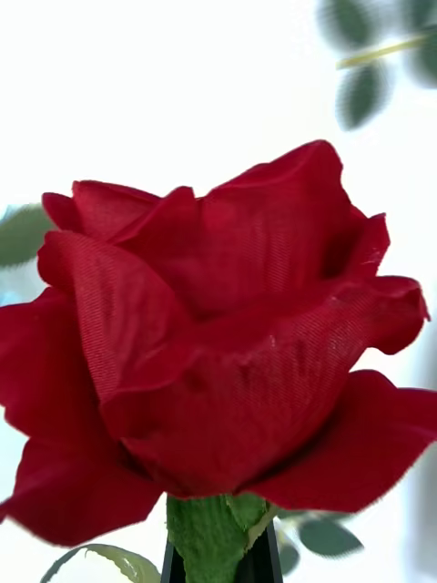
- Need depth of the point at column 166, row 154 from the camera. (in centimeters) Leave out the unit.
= 29.5
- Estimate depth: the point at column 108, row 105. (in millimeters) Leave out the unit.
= 296
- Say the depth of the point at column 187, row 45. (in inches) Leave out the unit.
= 10.9
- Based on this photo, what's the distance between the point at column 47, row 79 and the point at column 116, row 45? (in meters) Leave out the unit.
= 0.066
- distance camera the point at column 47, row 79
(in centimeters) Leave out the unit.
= 30.0
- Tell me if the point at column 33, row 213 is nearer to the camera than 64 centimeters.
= Yes.
